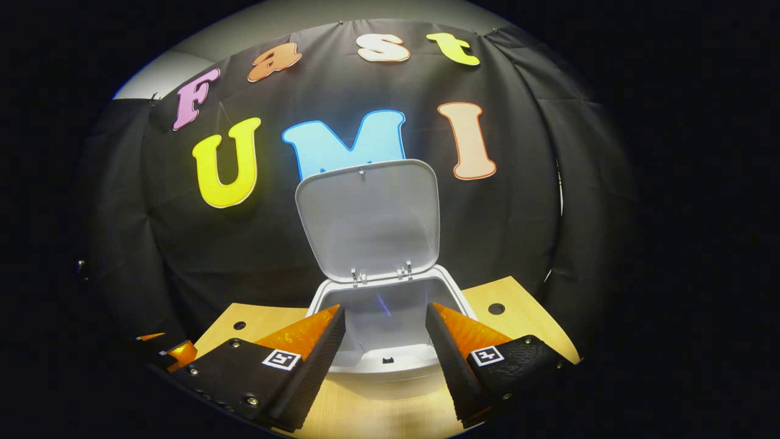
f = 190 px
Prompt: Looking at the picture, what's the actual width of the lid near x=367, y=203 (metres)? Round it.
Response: 0.20 metres

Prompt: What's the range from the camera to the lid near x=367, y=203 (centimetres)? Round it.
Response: 26 centimetres

